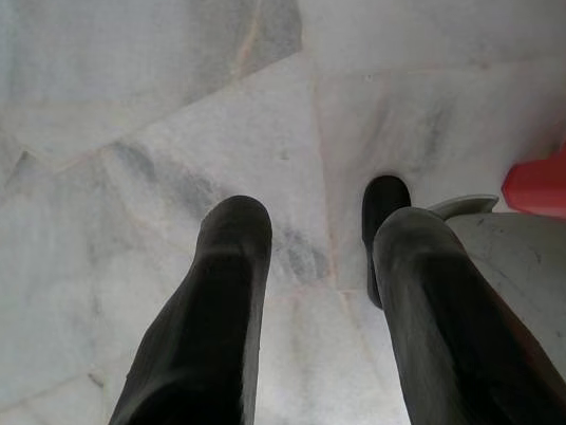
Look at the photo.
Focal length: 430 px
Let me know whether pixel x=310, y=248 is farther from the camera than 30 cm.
Yes
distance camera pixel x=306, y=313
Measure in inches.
Approximately 25.5 in
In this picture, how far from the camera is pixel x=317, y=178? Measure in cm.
Approximately 62.4 cm
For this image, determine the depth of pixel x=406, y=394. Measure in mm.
Approximately 83 mm
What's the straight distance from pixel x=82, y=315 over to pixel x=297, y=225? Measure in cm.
Approximately 37.9 cm
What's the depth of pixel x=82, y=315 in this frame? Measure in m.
Approximately 0.698 m
